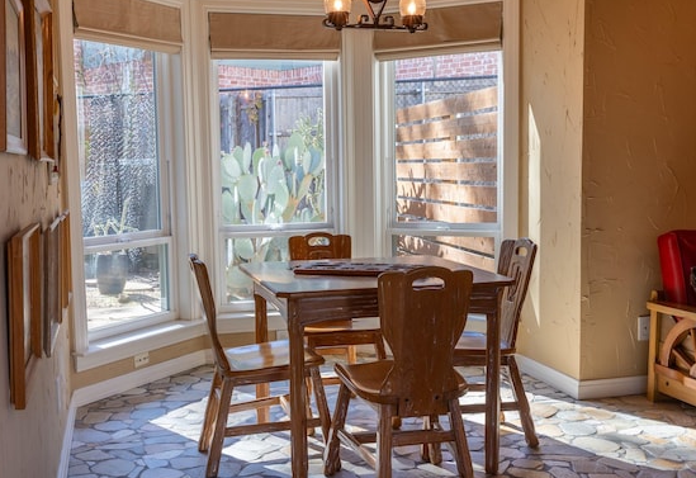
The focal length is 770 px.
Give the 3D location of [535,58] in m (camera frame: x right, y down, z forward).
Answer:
(1.09, -1.04, 4.53)

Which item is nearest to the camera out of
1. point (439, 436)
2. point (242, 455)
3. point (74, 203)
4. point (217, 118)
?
point (439, 436)

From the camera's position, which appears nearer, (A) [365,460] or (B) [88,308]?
(A) [365,460]

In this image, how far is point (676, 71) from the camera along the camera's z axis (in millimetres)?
4114

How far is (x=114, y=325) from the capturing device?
4391mm

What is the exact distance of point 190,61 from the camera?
4680 mm

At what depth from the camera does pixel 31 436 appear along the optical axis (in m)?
2.11

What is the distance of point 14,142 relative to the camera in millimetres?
1801

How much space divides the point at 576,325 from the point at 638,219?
0.65 meters

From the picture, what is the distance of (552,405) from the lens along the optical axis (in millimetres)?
4028

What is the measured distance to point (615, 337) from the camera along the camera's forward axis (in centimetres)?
419

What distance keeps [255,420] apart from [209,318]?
3.02 feet

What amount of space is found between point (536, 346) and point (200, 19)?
111 inches

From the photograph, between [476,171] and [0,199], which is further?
[476,171]

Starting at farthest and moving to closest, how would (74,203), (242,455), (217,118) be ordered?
1. (217,118)
2. (74,203)
3. (242,455)

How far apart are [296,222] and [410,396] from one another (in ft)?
8.47

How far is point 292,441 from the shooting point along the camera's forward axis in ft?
9.74

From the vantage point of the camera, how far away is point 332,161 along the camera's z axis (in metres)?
5.13

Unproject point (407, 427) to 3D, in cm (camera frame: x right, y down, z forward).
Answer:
(28, 90, 370)

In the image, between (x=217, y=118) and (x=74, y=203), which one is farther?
(x=217, y=118)

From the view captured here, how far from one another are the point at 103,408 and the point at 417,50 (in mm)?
2819

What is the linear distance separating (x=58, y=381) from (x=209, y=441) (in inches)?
27.9

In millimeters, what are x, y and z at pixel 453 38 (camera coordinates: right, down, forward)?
(645, -1229, 4790)
